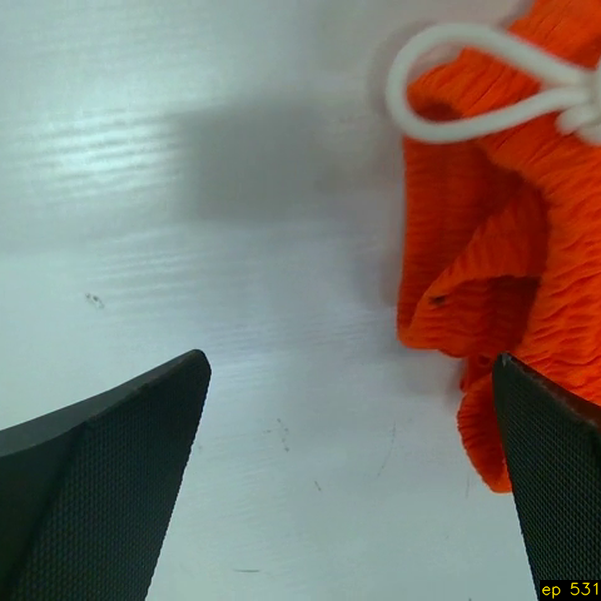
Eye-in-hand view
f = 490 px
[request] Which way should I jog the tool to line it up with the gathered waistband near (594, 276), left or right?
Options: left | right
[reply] right
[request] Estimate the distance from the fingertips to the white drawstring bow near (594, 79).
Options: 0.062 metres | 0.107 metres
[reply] 0.107 metres
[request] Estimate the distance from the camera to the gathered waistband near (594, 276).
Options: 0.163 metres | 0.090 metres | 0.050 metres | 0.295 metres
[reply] 0.163 metres
